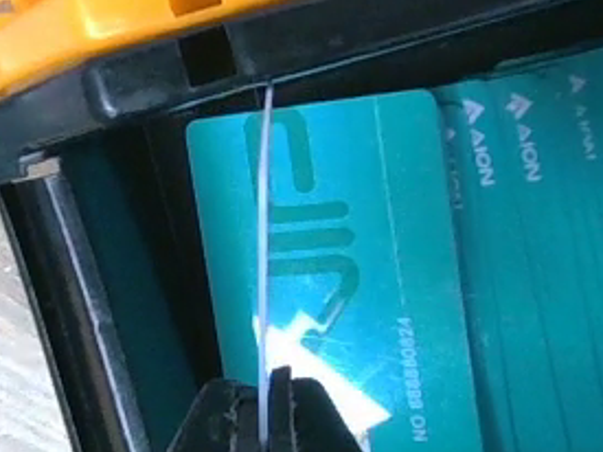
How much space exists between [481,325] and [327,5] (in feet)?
0.31

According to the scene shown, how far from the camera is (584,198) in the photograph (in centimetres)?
17.6

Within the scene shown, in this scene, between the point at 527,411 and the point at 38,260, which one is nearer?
the point at 38,260

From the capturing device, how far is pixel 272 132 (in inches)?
7.04

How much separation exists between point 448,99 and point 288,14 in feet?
0.24

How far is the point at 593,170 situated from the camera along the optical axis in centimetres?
17.5

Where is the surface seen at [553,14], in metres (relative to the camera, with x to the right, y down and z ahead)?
(0.051, -0.043, 0.172)

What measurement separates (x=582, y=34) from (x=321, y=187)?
6.2cm

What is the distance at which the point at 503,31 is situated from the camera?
17.3cm

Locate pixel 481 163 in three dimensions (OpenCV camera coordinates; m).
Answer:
(0.037, -0.013, 0.177)

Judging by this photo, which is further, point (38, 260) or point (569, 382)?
point (569, 382)

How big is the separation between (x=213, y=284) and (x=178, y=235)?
0.048 ft

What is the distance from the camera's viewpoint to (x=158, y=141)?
0.19 m

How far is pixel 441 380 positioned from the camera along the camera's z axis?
0.607 feet

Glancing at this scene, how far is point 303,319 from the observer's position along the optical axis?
185 millimetres

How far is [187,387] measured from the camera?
0.19 meters

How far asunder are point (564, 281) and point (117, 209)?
3.61 inches

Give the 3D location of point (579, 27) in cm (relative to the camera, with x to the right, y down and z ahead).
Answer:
(5.7, -4.1, 17.5)

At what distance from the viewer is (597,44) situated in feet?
0.57

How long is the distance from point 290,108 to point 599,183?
0.211 ft
